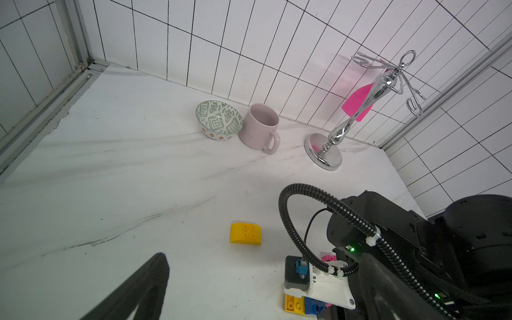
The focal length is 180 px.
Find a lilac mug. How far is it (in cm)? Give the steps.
Position in the image: (256, 132)
Endpoints: (255, 149), (270, 107)
Apparent span = sqrt((270 - 255)^2 + (149 - 107)^2) = 45 px
Real span: about 11.7 cm
Depth = focal length * real span / apparent span = 180 * 11.7 / 45 = 46.8 cm
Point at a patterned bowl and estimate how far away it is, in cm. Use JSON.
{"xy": [219, 120], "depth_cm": 48.0}
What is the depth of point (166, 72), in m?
0.535
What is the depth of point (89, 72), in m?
0.442
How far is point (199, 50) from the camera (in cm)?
50.6
